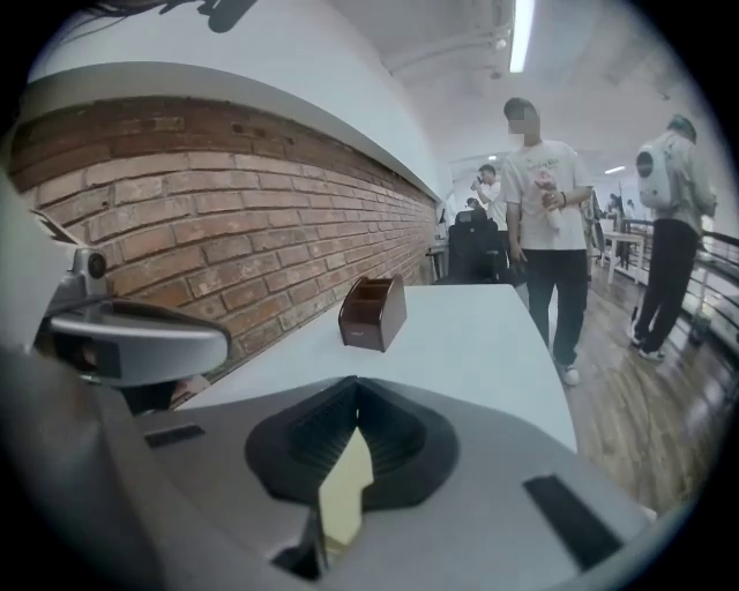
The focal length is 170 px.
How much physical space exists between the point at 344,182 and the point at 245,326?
2.242 feet

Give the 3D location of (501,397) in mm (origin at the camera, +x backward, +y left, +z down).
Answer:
(-172, -177, 133)

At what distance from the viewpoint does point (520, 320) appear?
301mm

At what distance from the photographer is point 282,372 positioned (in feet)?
1.064

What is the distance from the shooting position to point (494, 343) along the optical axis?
0.269 meters

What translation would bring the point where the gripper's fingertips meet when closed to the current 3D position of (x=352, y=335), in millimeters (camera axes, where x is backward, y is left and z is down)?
(-247, 18, 30)

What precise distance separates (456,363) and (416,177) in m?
1.497

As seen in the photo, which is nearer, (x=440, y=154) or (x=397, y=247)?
(x=397, y=247)

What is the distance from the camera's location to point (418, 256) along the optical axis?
1559 mm

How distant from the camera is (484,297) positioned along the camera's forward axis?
44.9 centimetres

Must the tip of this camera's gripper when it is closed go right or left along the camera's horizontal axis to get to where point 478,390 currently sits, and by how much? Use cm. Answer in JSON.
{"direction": "right", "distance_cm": 16.2}

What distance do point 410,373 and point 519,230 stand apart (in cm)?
112.2

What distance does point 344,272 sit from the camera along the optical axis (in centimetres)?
69.3

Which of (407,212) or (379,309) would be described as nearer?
(379,309)

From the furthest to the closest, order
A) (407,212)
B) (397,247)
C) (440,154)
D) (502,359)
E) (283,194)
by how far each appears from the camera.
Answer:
(440,154)
(407,212)
(397,247)
(283,194)
(502,359)

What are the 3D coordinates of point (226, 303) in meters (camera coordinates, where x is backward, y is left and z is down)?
(-0.339, 0.317, 0.018)

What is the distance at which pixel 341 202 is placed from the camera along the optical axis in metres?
0.673

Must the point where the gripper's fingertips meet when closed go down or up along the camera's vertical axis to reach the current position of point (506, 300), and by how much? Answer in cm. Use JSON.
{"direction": "up", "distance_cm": 3.8}

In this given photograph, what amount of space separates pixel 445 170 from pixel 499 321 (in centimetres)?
322.3

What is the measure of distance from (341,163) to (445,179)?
8.941 feet

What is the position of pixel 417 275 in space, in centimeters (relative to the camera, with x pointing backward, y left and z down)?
(-151.6, -46.9, -17.9)

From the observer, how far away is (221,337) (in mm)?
82

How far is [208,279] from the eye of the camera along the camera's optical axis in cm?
30.3

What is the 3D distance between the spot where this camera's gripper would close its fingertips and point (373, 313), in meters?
0.240

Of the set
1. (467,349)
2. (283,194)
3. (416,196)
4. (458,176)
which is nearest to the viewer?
(467,349)

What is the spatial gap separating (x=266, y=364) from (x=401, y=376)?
30.3cm

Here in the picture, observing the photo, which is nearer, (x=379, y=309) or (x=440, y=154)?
(x=379, y=309)
